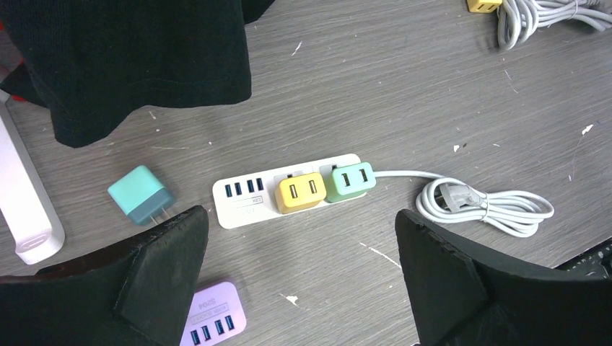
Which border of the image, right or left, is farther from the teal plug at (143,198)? Right.
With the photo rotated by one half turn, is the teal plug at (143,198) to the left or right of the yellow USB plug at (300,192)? Right.
